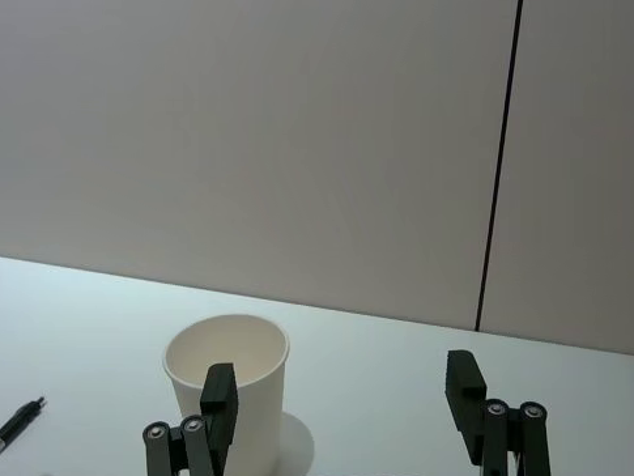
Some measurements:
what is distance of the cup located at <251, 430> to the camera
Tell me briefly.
About 14.5 in.
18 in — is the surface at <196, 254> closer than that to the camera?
no
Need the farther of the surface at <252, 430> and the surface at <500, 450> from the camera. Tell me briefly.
It would be the surface at <252, 430>.
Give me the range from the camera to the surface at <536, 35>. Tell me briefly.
Looks like 16.8 in.
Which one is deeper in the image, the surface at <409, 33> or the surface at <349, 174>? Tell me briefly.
The more distant is the surface at <349, 174>.
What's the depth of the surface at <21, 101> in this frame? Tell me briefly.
Close to 24.2 in.
